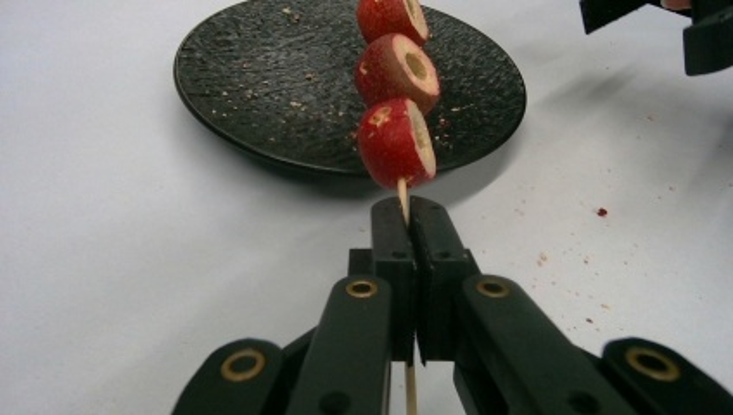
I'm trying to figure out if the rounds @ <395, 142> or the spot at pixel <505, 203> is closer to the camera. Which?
The rounds @ <395, 142>.

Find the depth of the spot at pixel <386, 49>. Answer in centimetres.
~10.9cm.

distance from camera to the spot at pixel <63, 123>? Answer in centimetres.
~19.9cm.

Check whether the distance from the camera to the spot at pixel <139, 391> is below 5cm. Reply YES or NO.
NO.

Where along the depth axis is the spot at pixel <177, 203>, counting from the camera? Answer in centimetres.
~17.2cm.

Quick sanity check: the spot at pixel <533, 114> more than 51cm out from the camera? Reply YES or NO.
NO.

